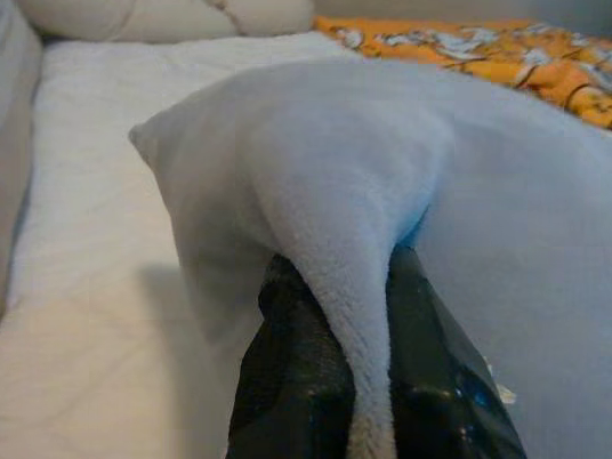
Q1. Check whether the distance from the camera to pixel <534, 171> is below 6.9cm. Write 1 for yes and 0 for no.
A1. 0

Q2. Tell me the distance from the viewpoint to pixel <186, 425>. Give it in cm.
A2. 31.4

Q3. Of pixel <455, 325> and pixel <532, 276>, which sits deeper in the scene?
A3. pixel <532, 276>

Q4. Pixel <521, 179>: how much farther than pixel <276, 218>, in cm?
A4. 3.9

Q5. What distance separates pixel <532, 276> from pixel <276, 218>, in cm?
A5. 6.0

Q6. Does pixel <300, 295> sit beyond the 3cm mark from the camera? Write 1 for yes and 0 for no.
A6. 1

